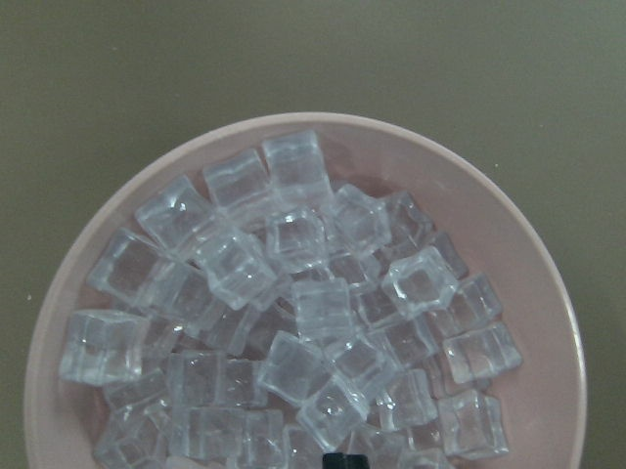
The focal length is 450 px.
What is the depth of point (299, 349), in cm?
20.5
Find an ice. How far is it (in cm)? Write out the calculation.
Position in the image: (479, 354)
Edges: (450, 365), (513, 343)
Size in pixels = sqrt((513 - 450)^2 + (365 - 343)^2) = 67 px
Physical size: about 3.1 cm
Distance from the camera = focal length * physical size / size in pixels = 450 * 3.1 / 67 = 20.8 cm
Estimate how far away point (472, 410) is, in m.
0.219
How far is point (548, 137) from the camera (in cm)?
28.9
